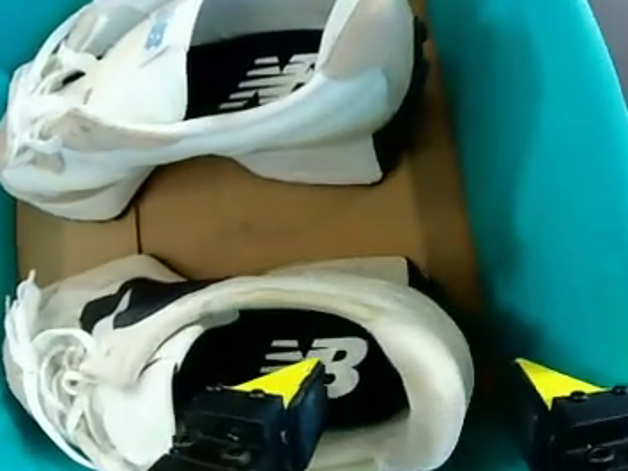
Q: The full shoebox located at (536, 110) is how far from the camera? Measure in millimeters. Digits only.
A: 111
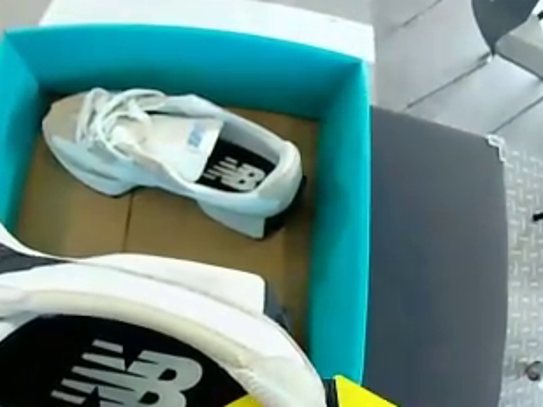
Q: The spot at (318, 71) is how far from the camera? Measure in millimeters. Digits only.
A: 355
